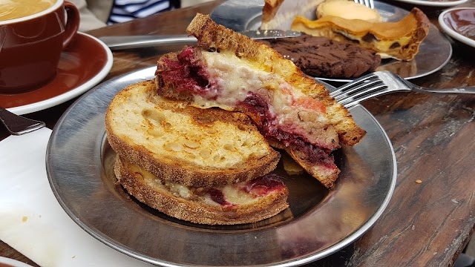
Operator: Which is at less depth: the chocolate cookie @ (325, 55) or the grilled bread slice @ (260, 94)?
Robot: the grilled bread slice
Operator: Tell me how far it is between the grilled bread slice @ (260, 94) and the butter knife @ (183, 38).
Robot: around 15 centimeters
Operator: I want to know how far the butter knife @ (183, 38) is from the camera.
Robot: around 60 centimeters
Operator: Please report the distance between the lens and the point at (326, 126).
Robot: around 46 centimeters
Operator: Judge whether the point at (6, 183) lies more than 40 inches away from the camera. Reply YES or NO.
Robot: NO
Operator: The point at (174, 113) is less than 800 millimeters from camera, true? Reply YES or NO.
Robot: YES
